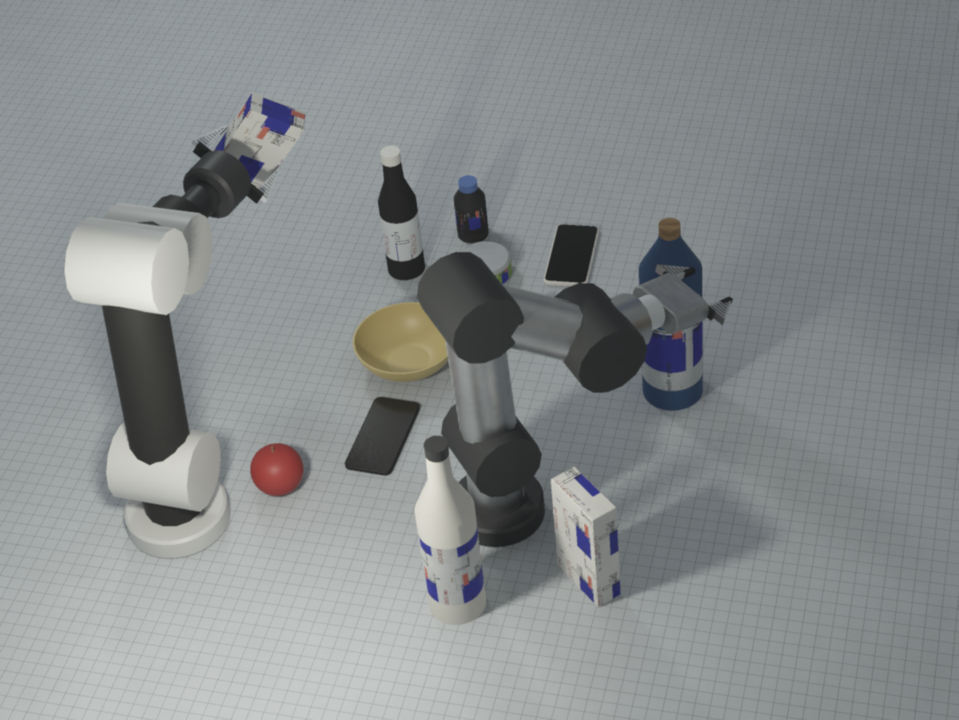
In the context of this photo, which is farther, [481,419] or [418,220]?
[418,220]

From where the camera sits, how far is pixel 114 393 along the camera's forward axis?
2.96 metres

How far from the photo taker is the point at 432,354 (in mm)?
2962

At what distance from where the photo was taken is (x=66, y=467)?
2857 mm

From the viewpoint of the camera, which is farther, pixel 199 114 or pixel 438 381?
pixel 199 114

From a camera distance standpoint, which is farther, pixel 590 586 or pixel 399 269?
pixel 399 269

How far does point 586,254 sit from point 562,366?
0.824ft

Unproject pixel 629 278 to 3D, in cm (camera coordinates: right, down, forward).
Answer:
(23.4, -12.8, 306.1)

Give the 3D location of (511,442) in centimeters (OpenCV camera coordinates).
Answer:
(4.1, 10.7, 256.0)

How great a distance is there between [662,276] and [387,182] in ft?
1.85

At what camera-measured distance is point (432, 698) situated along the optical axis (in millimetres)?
2499

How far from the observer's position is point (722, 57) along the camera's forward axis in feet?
11.40

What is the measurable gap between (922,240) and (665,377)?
1.803 ft

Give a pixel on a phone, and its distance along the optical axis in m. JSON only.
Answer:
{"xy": [382, 436], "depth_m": 2.839}

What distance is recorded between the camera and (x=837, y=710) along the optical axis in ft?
7.99

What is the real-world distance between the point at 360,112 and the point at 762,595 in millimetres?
1279

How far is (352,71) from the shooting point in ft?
11.60

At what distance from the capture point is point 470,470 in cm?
258.4
